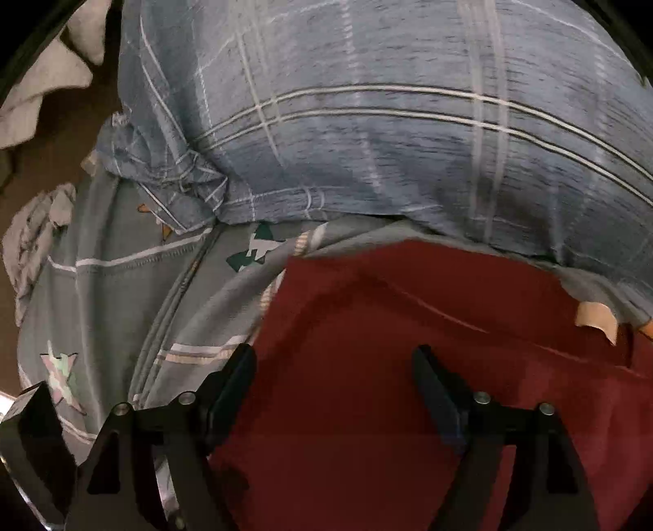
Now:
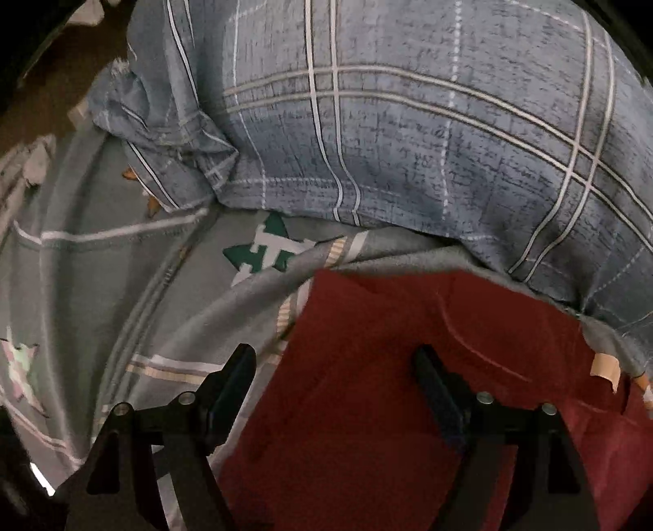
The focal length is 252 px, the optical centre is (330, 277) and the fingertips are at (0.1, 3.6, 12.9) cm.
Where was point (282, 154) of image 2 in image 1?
[259, 174]
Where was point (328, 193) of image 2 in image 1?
[300, 198]
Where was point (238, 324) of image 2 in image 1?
[234, 312]
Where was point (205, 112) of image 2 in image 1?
[196, 150]
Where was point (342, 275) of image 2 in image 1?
[309, 261]
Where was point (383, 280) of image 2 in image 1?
[344, 260]
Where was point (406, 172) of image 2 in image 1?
[341, 167]
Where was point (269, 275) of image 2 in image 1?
[254, 268]
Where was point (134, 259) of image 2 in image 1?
[156, 275]
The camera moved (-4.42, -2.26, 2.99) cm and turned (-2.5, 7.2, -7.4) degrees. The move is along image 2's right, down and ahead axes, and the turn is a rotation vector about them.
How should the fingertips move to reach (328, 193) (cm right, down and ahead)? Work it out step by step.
Match in image 1: (300, 198)
Lens distortion: small
Corrected for the turn = (300, 198) rotated by (2.5, -7.2, 7.4) degrees = (278, 179)
Shift in x = 278 - 328 = -50 px
Pixels from centre = 278 - 330 = -52 px
Depth = (focal length * move right - pixels from centre * move ahead) / shift = (252 * (-4.42) - (-52) * 2.99) / (-50) = (-1113.84 - (-155.48)) / (-50) = -958.36 / (-50) = 19.2 cm
Right of the camera ~ -0.1 cm
Down from the camera ~ -6.7 cm
Offset = (right, down, depth) - fingertips = (-0.1, -6.7, 19.2) - (0.1, 3.6, 12.9) = (-0.2, -10.3, 6.3) cm
If I closed now, would that point be between the fingertips? no
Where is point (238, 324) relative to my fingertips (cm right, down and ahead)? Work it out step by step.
Match in image 1: (234, 312)
Lens distortion: small
Corrected for the turn = (234, 312) rotated by (2.5, -7.2, 7.4) degrees = (193, 287)
Shift in x = 193 - 238 = -45 px
Pixels from centre = 193 - 330 = -137 px
Depth = (focal length * move right - pixels from centre * move ahead) / shift = (252 * (-4.42) - (-137) * 2.99) / (-45) = (-1113.84 - (-409.63)) / (-45) = -704.21 / (-45) = 15.6 cm
Right of the camera ~ -6.0 cm
Down from the camera ~ 3.1 cm
Offset = (right, down, depth) - fingertips = (-6.0, 3.1, 15.6) - (0.1, 3.6, 12.9) = (-6.1, -0.5, 2.7) cm
If I closed now, would that point be between the fingertips? no
